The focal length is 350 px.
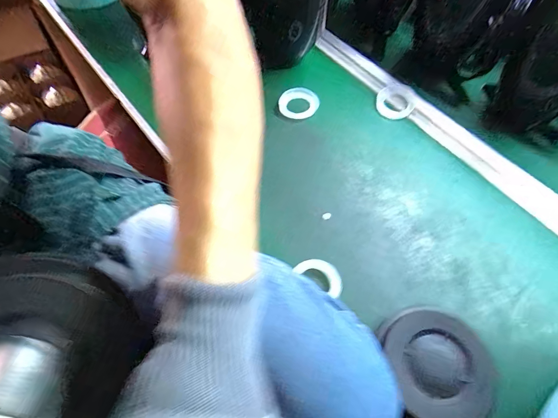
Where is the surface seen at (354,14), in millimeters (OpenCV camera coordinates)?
(143, -372, 662)

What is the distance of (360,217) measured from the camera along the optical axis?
1.506ft

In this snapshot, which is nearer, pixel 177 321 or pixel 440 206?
pixel 177 321

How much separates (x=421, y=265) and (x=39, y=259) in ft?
1.31

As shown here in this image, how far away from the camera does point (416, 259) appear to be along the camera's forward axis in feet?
1.42

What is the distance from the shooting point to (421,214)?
1.506 feet

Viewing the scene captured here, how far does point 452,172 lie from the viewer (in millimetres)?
490

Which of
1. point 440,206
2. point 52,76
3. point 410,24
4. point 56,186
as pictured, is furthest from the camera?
point 52,76

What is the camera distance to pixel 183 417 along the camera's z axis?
0.14 meters

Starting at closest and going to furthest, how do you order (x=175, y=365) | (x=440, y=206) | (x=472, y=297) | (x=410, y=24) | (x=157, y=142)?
(x=175, y=365)
(x=472, y=297)
(x=440, y=206)
(x=157, y=142)
(x=410, y=24)

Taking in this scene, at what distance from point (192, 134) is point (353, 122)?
15.58 inches

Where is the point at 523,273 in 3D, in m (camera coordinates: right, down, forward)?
(0.300, 0.079, 0.426)

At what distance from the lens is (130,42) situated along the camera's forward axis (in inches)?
28.30

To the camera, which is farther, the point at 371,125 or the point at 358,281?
the point at 371,125

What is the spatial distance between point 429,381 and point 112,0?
0.79m

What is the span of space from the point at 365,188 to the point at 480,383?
0.26 metres

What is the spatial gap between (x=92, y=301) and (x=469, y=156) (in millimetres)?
508

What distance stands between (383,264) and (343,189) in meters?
0.12

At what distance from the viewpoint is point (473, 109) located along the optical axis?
23.16 inches

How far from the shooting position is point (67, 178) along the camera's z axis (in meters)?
0.34

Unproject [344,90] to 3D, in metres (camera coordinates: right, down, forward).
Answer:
(0.109, -0.195, 0.572)

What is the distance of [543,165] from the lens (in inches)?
20.58

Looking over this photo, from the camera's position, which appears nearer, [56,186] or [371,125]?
[56,186]
